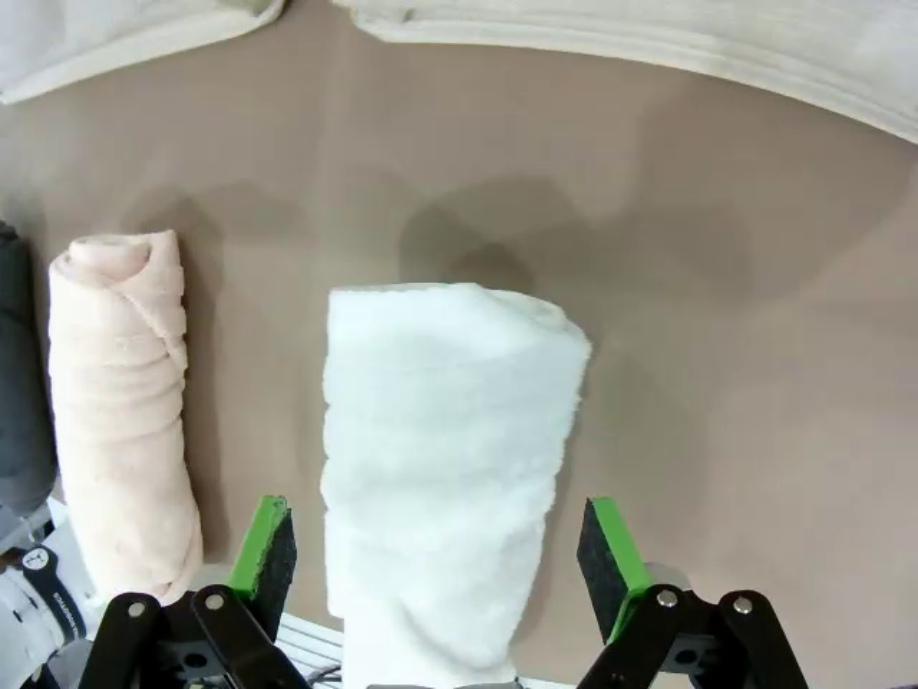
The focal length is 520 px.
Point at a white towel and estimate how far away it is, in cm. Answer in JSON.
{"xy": [445, 461], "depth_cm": 14.9}
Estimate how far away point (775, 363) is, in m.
0.179
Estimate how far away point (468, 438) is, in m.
0.147
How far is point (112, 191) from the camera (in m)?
0.235
